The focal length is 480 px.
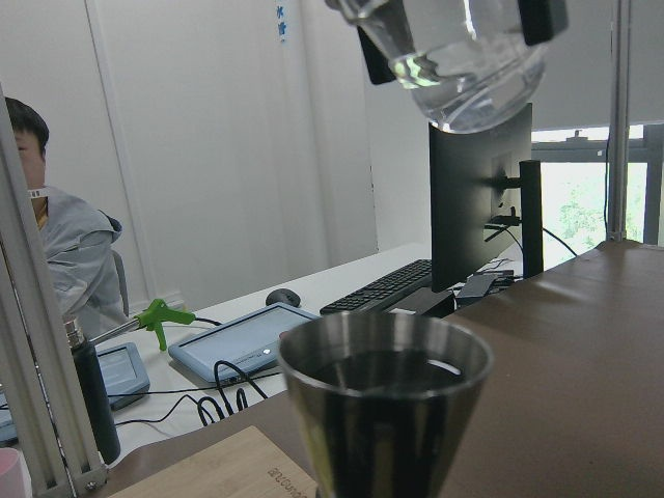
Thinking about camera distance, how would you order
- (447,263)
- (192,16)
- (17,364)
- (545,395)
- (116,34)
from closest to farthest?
(17,364), (545,395), (447,263), (116,34), (192,16)

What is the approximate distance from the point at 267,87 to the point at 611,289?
2.178 metres

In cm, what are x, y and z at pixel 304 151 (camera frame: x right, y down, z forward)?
(-14.5, -51.5, 249.0)

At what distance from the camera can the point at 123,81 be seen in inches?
87.98

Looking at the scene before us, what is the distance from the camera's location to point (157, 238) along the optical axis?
2433 mm

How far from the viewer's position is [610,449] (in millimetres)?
485

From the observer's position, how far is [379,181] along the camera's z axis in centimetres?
232.4

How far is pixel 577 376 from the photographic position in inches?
24.46

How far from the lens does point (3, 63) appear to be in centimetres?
195.7

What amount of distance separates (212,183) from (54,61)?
872 mm

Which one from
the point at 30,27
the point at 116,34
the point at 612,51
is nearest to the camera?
the point at 612,51

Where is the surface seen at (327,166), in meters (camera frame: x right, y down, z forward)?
(-0.027, -0.442, 2.498)

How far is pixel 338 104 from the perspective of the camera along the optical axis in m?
2.332

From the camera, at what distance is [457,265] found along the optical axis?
89.9 cm

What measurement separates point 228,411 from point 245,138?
2114 millimetres

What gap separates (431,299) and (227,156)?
1.851m

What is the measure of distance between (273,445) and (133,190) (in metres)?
2.078

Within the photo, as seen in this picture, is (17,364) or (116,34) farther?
(116,34)

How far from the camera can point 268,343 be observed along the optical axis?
0.981 m

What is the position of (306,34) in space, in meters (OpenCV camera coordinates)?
(-0.128, -1.063, 2.362)

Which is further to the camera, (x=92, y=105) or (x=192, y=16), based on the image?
(x=192, y=16)

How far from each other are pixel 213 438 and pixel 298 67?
2.140 metres
